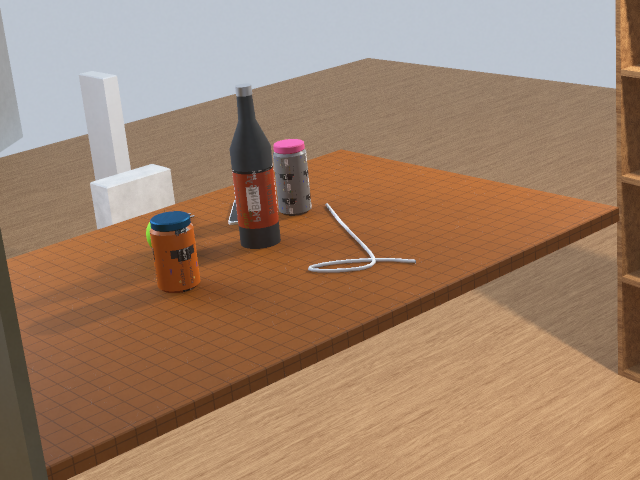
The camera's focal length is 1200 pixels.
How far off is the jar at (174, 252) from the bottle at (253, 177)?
Around 0.24 m.
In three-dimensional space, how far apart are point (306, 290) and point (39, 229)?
They're about 3.71 m apart.
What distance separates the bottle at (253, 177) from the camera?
Its depth is about 2.18 m.
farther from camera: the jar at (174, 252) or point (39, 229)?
The more distant is point (39, 229).
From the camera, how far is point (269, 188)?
Close to 2.20 m.
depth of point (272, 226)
2.22 m.
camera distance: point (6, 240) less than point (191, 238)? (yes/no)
No.
